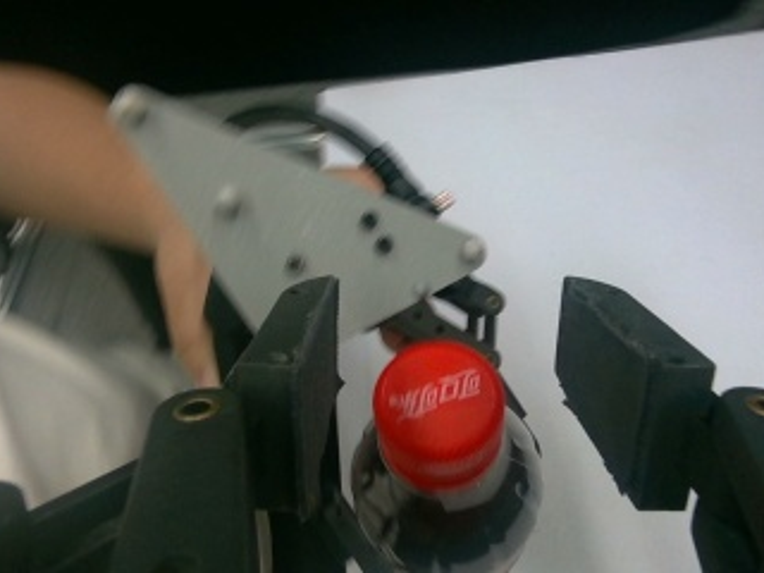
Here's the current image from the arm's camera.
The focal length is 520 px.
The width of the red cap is 0.03 m.
